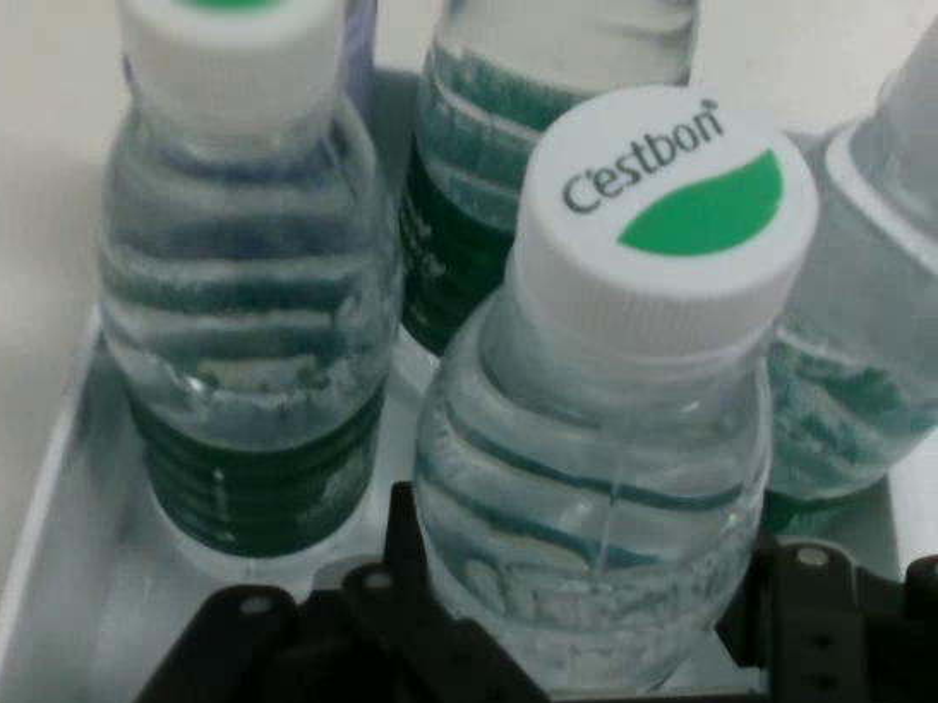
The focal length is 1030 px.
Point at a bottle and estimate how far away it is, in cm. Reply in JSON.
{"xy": [249, 258], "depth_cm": 17.6}
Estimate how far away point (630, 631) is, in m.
0.16
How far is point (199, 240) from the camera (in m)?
0.17
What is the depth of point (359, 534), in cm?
29.9
